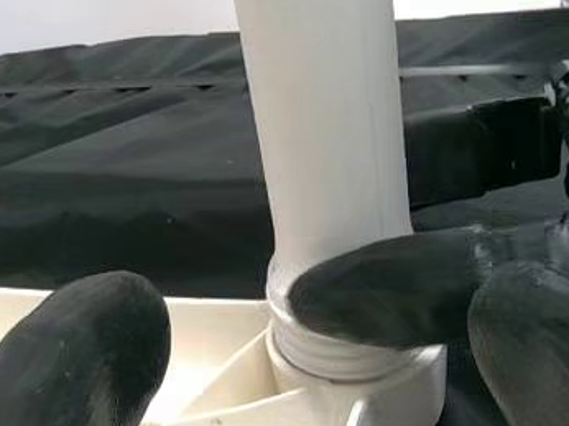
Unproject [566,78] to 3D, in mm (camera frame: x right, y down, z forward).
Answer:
(74, -35, 179)

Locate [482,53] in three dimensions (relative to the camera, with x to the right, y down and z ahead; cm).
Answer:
(13.3, -10.7, 46.1)

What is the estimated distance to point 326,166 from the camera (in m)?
0.166

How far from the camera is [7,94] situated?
0.557 metres

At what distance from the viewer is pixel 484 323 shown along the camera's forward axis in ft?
0.324

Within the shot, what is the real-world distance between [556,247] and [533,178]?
2.85 inches

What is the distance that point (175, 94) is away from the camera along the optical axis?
0.481 metres

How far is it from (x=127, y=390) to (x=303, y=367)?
0.112 metres

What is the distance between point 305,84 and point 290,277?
0.182 ft

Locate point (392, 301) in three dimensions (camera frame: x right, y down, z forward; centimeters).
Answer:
(2.6, 2.2, 16.2)

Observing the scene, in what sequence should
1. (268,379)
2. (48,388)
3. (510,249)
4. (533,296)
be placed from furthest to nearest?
1. (268,379)
2. (510,249)
3. (533,296)
4. (48,388)

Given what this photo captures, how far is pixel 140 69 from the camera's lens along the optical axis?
1.785 feet

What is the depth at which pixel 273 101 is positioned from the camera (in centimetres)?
16.1

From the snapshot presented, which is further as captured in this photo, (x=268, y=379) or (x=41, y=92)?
(x=41, y=92)

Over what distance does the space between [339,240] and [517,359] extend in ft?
0.295

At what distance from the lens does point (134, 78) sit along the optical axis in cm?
53.1

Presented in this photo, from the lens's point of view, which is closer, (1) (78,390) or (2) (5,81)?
(1) (78,390)

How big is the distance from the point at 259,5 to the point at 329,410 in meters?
0.112

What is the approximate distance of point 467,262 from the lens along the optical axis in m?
0.154

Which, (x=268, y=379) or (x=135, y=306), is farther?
(x=268, y=379)

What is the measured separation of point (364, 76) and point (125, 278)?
0.274ft

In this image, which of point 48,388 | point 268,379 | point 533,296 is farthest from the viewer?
point 268,379

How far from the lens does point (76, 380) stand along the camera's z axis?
68 millimetres
